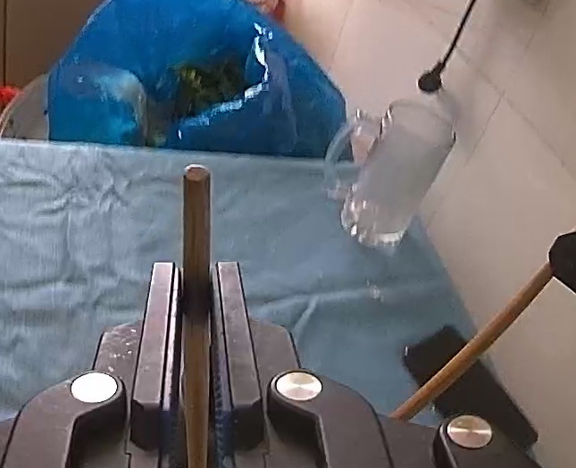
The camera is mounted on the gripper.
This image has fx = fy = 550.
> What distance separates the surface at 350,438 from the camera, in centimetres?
7.5
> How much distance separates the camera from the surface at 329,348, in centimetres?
51.1
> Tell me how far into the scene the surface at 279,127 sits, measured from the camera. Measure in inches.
29.0
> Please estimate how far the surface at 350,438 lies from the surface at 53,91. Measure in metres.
0.728
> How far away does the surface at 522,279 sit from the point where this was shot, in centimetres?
66.8
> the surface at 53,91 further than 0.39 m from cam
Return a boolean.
true
